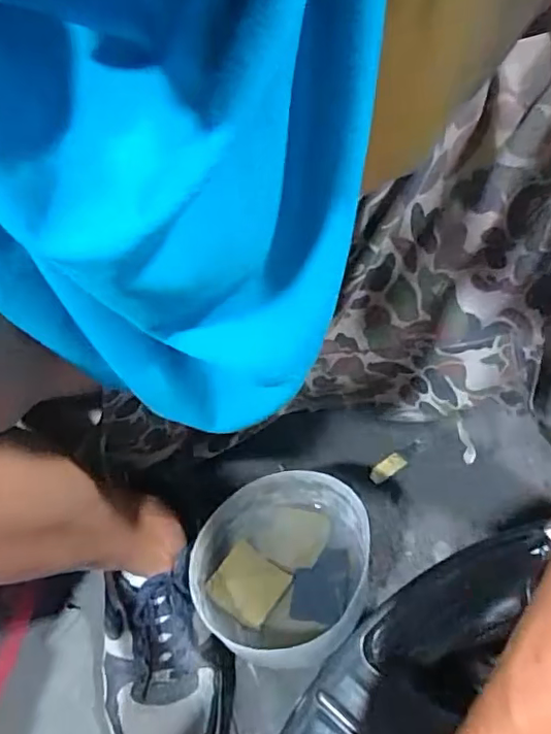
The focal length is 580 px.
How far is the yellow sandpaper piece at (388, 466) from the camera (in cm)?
67.7
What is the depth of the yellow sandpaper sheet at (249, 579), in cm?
55.1
